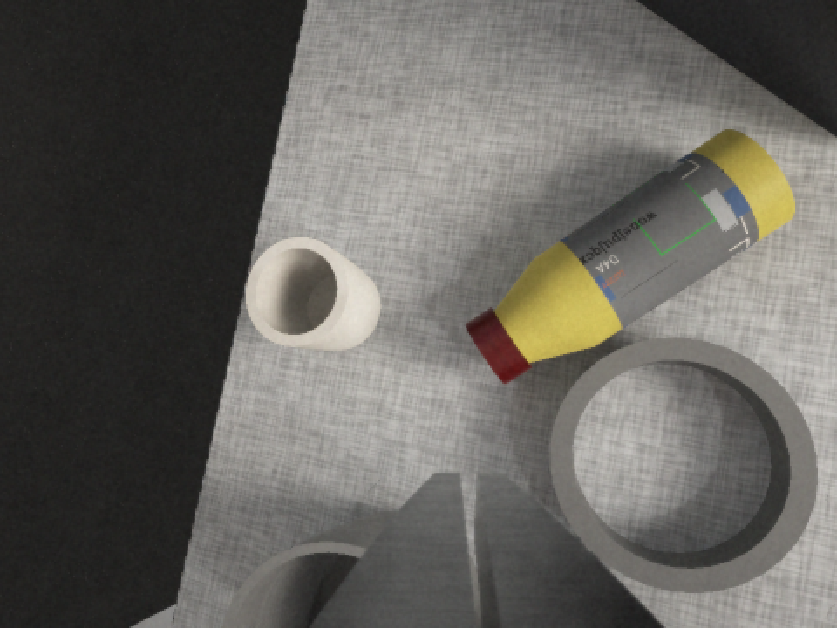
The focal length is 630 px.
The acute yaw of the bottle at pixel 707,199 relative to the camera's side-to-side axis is 32°.
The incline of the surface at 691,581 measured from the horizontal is 0°.
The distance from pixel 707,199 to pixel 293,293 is 17.7 cm.
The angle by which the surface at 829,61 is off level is 90°.
